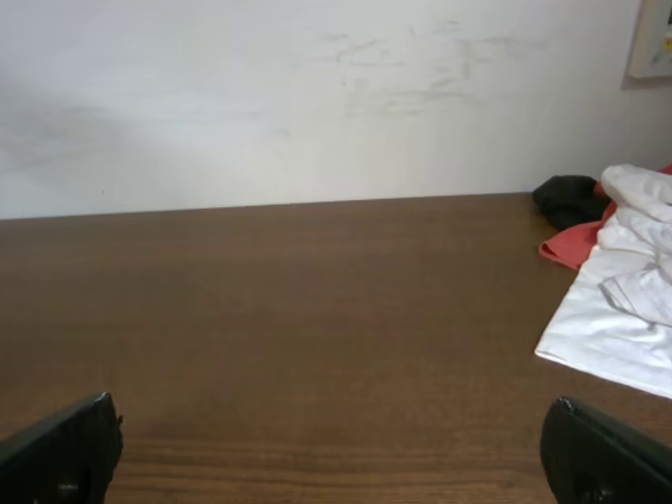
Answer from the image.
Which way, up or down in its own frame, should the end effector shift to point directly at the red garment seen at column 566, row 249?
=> down
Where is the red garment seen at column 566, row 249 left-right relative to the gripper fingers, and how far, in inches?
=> right 9.3
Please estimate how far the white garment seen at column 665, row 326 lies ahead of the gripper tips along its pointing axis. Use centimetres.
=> 22.1
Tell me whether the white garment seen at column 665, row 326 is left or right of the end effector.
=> right
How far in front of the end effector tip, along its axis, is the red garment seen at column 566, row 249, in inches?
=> 13.7
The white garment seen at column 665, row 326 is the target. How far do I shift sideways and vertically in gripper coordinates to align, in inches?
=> right 10.1, then down 5.0
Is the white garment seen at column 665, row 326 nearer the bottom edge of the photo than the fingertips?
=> no
